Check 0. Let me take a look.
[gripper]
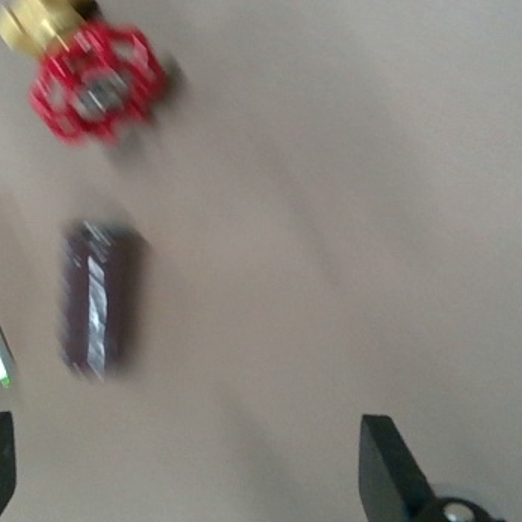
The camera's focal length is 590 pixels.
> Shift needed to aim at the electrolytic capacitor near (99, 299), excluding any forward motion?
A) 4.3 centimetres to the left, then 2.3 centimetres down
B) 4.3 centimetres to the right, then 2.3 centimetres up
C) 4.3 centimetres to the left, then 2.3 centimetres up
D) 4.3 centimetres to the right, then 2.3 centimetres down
C
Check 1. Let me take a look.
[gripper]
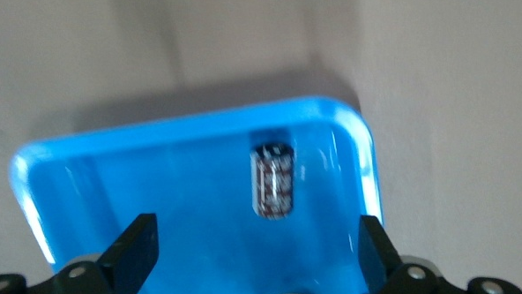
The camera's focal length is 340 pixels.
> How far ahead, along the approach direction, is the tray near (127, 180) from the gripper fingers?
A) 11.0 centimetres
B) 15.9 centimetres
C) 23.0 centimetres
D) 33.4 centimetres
A
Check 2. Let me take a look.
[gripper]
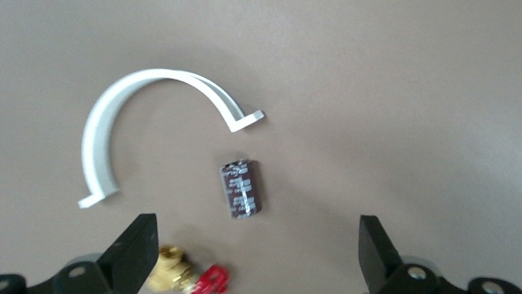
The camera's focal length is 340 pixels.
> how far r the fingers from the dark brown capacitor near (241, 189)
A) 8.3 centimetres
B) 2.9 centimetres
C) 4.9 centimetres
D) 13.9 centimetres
D
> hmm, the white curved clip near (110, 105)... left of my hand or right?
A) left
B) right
A
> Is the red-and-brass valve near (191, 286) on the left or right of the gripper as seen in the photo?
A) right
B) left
B
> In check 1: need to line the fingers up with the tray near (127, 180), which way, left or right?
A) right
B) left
B
